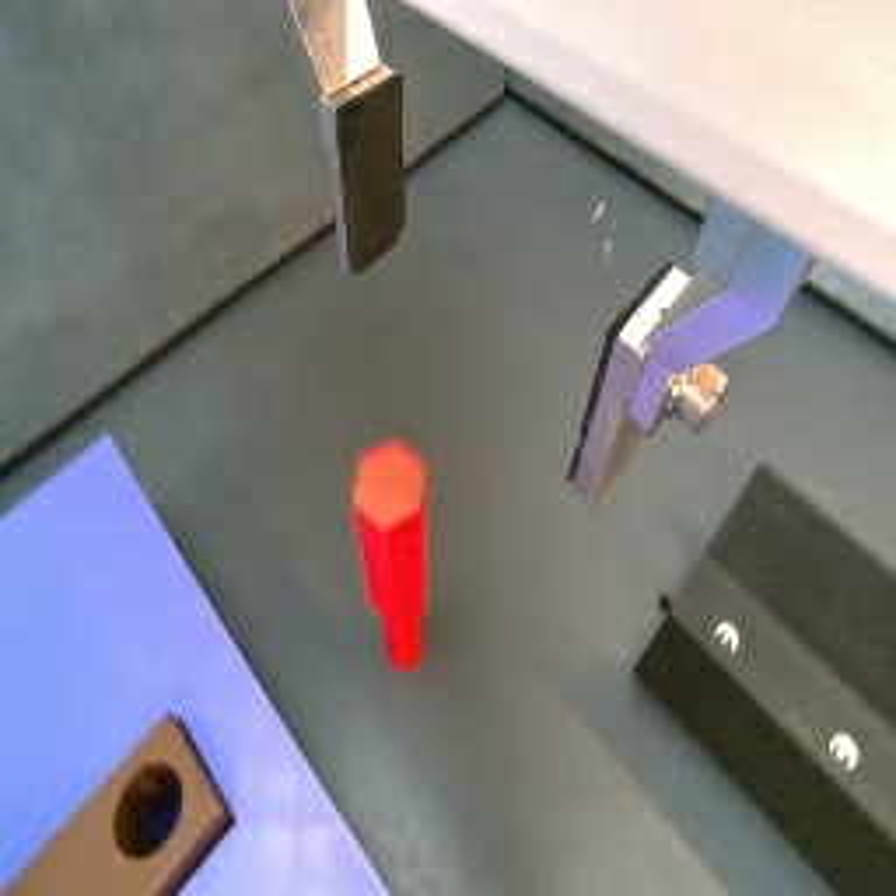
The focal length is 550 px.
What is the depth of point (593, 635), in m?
0.245
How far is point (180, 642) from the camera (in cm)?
18.7
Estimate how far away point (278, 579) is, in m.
0.257
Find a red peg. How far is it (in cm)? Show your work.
Position in the image: (390, 488)
Opposite edges: (365, 554), (425, 554)
Apparent size = 425 - 365 = 60 px
Physical size: about 1.9 cm
Distance from the camera = focal length * physical size / apparent size = 550 * 1.9 / 60 = 17.4 cm
